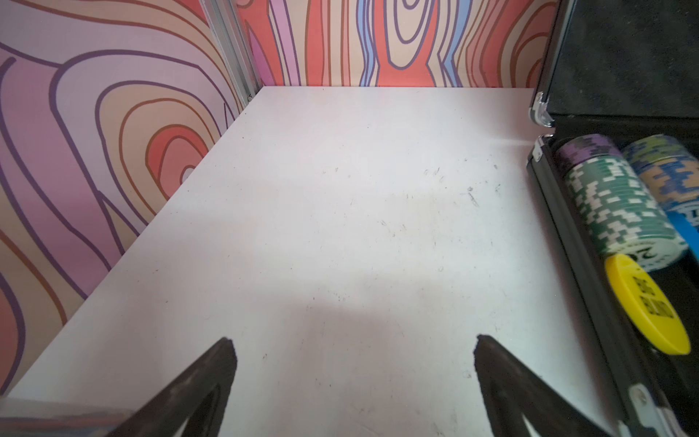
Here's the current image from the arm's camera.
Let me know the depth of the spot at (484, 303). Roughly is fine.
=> Relative to the camera, the spot at (484, 303) sits at a depth of 7 inches.
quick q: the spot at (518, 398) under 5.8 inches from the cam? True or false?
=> true
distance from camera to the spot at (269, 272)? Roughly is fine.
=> The spot at (269, 272) is at a depth of 8 inches.
